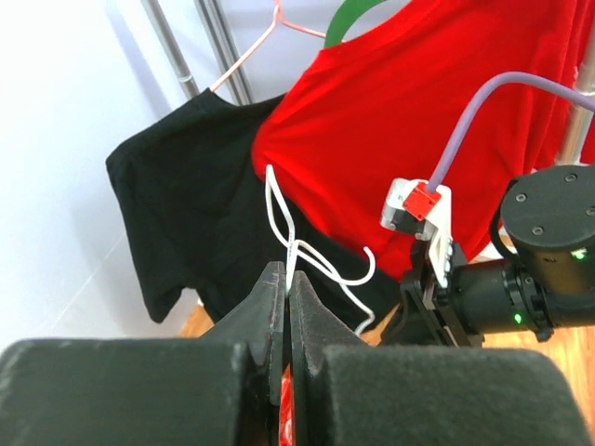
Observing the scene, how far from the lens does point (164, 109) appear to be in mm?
632

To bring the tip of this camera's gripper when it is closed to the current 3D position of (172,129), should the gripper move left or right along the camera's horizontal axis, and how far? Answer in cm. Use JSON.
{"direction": "left", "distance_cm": 12.3}

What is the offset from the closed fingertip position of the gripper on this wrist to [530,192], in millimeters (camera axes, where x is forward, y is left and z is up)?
(92, -143, 38)

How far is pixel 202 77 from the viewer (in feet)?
2.28

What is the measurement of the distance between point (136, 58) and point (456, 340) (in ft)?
1.81

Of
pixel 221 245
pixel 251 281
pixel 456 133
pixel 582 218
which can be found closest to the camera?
pixel 582 218

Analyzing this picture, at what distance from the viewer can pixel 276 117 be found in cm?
47.4

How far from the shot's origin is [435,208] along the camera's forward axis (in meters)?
0.28

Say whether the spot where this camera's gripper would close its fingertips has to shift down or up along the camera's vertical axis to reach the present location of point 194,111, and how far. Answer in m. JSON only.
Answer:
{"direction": "up", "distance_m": 0.133}

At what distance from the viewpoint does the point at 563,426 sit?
0.03m

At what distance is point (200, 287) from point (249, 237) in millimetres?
95

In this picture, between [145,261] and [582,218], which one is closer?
[582,218]

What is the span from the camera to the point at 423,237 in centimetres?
29.0

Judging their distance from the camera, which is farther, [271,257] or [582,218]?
[271,257]

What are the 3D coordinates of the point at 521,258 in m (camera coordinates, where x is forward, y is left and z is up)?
(0.250, -0.138, -0.022)

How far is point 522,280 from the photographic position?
0.28 metres

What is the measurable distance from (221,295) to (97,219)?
0.20 metres

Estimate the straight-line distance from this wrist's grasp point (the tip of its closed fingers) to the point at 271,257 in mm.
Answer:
413

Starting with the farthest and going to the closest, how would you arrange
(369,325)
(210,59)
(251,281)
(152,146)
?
(210,59) > (369,325) > (251,281) > (152,146)

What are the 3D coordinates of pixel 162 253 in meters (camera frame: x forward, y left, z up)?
(0.478, 0.163, -0.036)

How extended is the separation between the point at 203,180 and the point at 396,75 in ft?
0.82

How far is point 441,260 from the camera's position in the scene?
11.52 inches

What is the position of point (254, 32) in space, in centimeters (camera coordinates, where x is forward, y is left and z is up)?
(69.2, 7.5, 33.0)

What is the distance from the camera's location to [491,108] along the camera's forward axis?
495 mm

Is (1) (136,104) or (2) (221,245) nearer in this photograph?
(2) (221,245)

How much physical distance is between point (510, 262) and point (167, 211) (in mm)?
349

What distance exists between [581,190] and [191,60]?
0.61 meters
